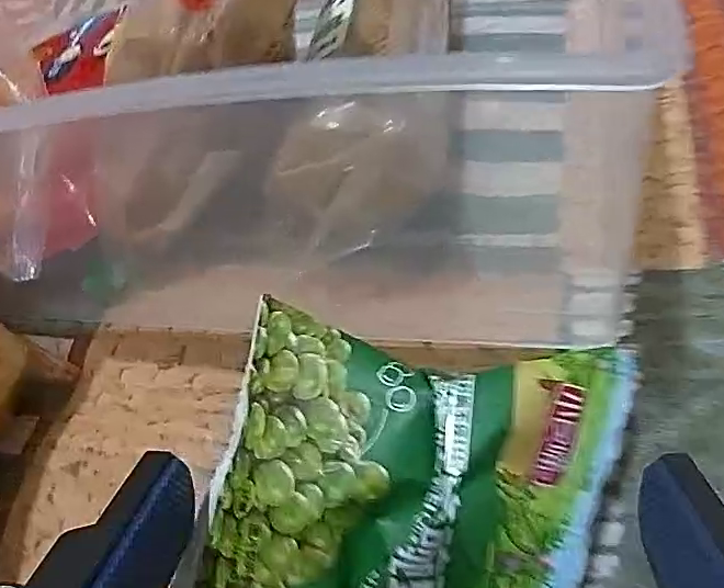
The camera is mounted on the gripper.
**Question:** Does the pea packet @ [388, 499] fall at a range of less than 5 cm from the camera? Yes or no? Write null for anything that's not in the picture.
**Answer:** No.

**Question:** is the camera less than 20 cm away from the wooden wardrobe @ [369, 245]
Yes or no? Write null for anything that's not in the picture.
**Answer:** null

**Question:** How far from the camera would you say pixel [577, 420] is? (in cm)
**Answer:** 10.6

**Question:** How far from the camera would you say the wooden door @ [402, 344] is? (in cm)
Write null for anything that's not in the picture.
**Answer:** null

